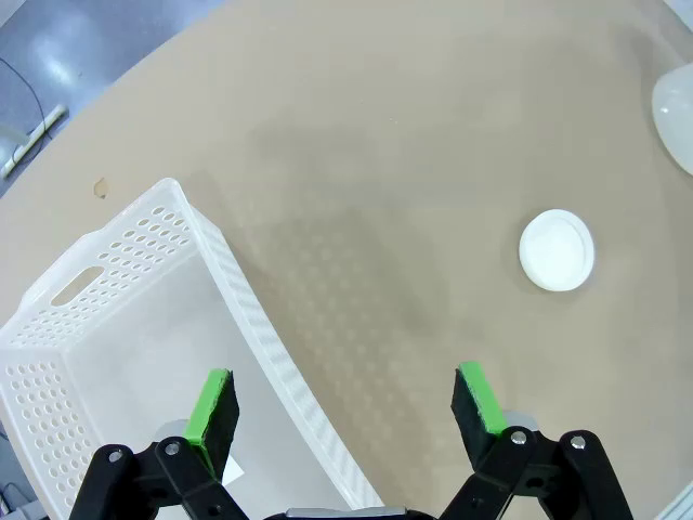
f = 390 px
**Which is closer to the camera if you compare the spot at pixel 458,238 and the spot at pixel 113,20?**
spot at pixel 458,238

**Which is closer to the camera if you compare the spot at pixel 182,204 and the spot at pixel 462,481?**
spot at pixel 182,204

**How far would I have to move to get from the spot at pixel 259,430 to the spot at pixel 458,238 in a straight line (cm)?**
18.6

**How far is the spot at pixel 78,449 from where the picture was taken (cm)?**
23.1

**Checking: how far is the spot at pixel 650,288 from my camera right now (cm)?**
23.1

**Less than 60 centimetres between the lens and the spot at pixel 259,430? Answer yes or no.**
Yes

**What's the distance between the spot at pixel 78,449 and the spot at pixel 182,204 (cm)?**
21.6

